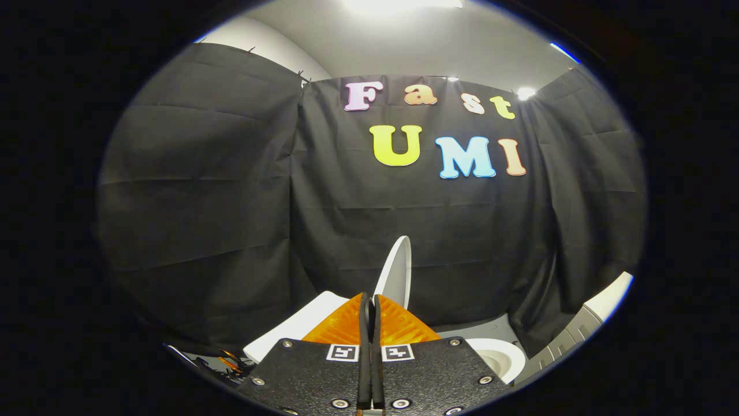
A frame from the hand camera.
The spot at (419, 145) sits 1073 mm from the camera.
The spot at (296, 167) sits 1060 mm from the camera.
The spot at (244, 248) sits 709 mm from the camera.
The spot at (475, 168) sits 1019 mm from the camera.
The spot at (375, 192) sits 1079 mm from the camera.
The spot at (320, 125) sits 1087 mm from the camera.
